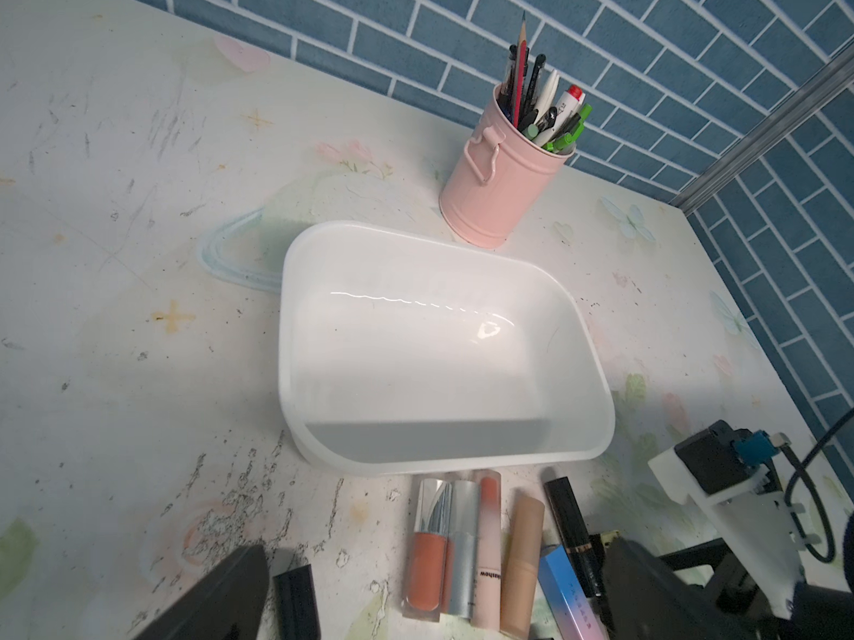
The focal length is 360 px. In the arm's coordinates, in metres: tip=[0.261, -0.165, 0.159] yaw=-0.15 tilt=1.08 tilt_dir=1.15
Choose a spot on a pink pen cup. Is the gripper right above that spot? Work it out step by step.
Pink pen cup: pixel (506, 169)
Spot straight below the gripper: (319, 567)
Offset right in the picture ≈ 0.105 m
Offset up in the picture ≈ 0.296 m
Picture right, in the arm's axes = (cos(yaw), sin(yaw)) = (cos(-0.15), sin(-0.15)) = (0.989, -0.149)
Picture up, in the arm's axes = (-sin(yaw), cos(yaw)) = (0.149, 0.989)
Move = offset right * picture right + offset up * picture up = 0.105 * (0.989, -0.149) + 0.296 * (0.149, 0.989) = (0.148, 0.277) m
Target = tip + move = (0.261, -0.165) + (0.148, 0.277) = (0.409, 0.112) m
Length of the move = sqrt(0.148^2 + 0.277^2) = 0.314 m
Lined up (within 0.02 m)? 0.314 >= 0.02, so no
